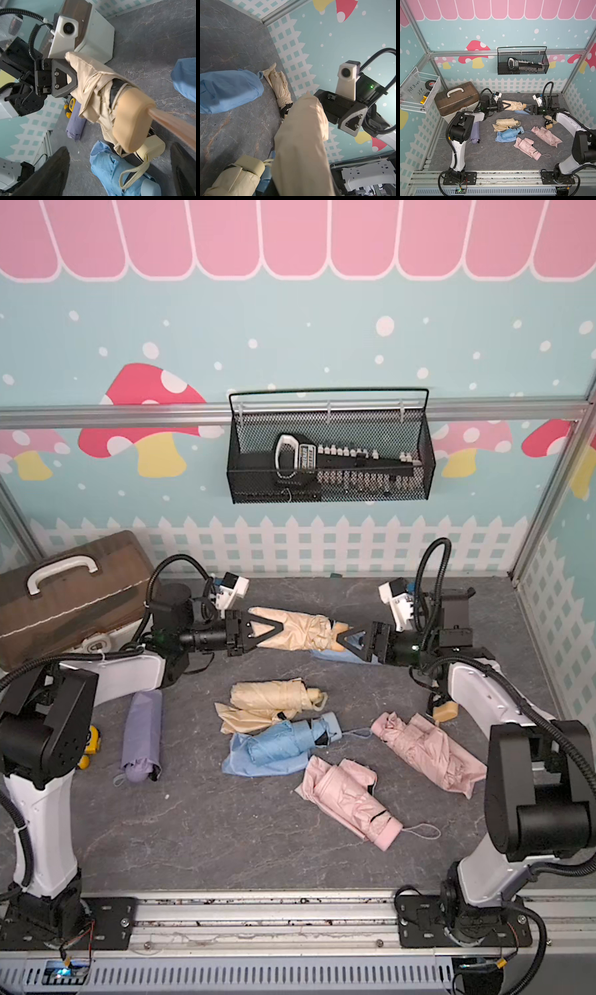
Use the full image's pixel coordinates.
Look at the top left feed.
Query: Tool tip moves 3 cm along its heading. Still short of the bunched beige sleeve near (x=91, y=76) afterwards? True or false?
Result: true
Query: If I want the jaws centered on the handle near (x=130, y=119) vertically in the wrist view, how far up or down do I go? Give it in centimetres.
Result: Shift 1.8 cm up to line up.
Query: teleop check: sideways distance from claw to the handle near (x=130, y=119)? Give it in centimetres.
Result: Something like 1.1 cm to the right.
